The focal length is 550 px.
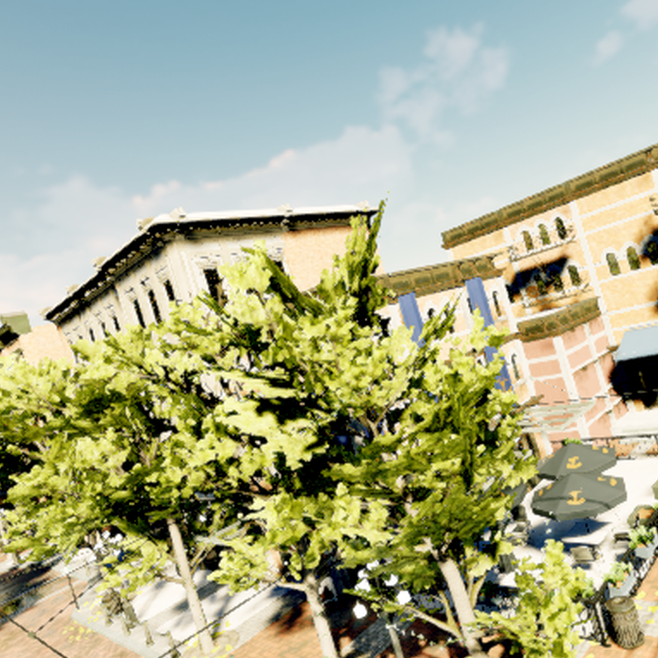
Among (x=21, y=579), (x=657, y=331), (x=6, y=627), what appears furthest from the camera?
(x=21, y=579)

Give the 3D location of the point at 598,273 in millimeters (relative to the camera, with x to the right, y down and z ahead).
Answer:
(13489, -2794, 26038)

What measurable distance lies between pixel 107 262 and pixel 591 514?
68.2 feet

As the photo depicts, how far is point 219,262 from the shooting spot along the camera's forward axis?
22.8 m

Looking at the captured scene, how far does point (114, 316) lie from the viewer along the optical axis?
91.4 feet

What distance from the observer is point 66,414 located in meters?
16.8

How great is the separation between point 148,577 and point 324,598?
550 cm

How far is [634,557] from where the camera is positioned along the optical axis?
517 inches

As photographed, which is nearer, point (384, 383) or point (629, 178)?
point (384, 383)

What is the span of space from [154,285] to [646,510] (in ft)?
63.9

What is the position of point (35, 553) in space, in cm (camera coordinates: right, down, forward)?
(-1096, 854, 2241)

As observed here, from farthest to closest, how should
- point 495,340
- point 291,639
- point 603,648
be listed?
point 291,639 > point 603,648 > point 495,340

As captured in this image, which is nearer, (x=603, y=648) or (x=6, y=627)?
(x=603, y=648)

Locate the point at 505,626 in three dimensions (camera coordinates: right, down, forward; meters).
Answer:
(2.67, 4.45, 7.95)

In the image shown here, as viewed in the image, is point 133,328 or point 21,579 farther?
point 21,579

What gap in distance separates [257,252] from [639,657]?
11299mm

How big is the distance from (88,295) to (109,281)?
9.40 feet

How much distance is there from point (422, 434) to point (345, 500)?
6.30 feet

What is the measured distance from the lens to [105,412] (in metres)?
16.0

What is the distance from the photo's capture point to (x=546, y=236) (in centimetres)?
2787

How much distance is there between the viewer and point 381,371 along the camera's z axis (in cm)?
824

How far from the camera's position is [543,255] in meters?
28.0

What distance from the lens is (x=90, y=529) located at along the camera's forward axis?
23.5 m
